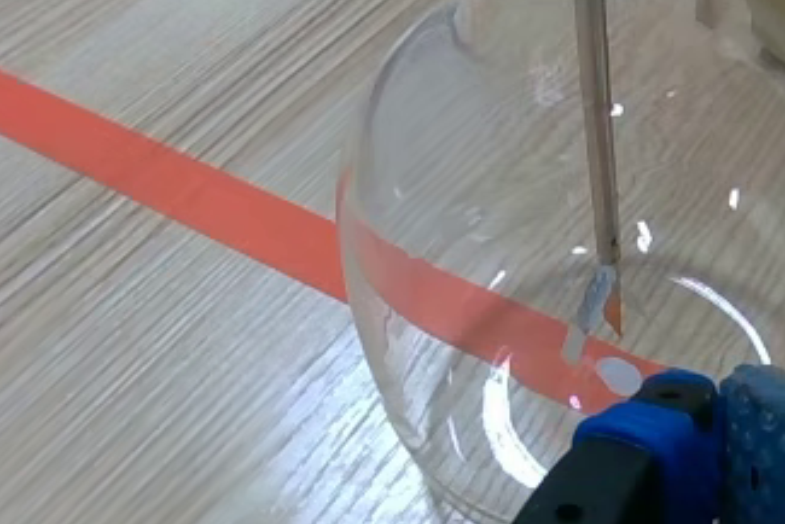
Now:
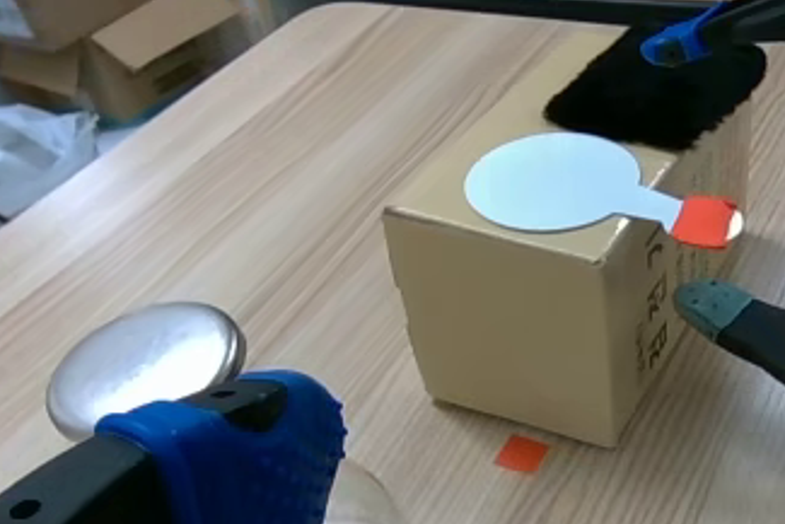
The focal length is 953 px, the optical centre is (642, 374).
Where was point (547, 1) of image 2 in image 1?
out of view
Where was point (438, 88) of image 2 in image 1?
out of view
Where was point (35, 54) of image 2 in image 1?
out of view
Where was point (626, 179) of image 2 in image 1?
out of view
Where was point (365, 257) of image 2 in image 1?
out of view
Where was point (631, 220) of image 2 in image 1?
out of view
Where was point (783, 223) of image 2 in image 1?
out of view
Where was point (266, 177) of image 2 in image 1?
out of view
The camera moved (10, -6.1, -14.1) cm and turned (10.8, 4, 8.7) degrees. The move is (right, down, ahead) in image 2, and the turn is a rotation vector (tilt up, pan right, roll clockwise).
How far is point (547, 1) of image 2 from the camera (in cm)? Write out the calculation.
Match in image 1: out of view, so can't triangulate
Estimated depth ≈ 77.3 cm
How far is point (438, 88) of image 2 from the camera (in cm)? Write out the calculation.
Match in image 1: out of view, so can't triangulate
Estimated depth ≈ 67.7 cm
